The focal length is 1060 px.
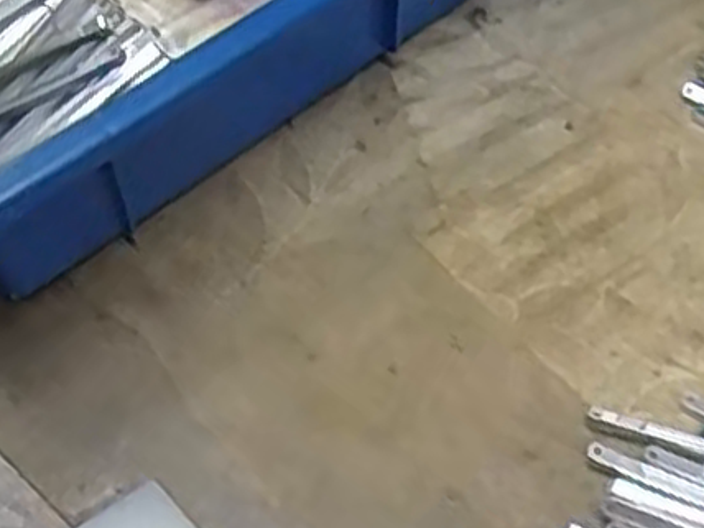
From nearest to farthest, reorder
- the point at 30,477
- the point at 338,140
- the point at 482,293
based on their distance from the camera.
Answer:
the point at 30,477 < the point at 482,293 < the point at 338,140

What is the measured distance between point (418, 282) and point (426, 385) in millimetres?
46

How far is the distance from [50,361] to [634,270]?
228 millimetres

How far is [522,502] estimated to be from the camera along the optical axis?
0.364 meters

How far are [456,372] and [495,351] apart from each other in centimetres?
1.7

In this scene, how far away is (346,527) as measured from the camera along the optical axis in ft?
1.182

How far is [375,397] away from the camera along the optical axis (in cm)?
38.9

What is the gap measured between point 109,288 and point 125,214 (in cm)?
3.0

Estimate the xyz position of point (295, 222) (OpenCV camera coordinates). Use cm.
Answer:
(-2.3, -1.7, 43.4)

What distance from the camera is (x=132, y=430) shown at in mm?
381

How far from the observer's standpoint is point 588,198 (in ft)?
1.438

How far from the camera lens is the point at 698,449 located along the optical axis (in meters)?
0.366

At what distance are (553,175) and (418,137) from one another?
0.198 feet

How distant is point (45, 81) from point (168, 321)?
10.2 cm

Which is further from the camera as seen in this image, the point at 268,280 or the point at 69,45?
the point at 268,280

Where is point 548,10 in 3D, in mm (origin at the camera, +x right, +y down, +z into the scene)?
(94, -121, 502)

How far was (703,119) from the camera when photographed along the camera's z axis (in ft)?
1.507

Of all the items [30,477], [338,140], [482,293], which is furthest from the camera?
[338,140]

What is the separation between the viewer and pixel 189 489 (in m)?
0.368

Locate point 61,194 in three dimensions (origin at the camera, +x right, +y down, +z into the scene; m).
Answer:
(-0.101, -0.024, 0.367)

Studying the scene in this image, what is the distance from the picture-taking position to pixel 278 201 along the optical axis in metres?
0.440

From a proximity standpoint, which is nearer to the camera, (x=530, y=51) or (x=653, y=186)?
(x=653, y=186)
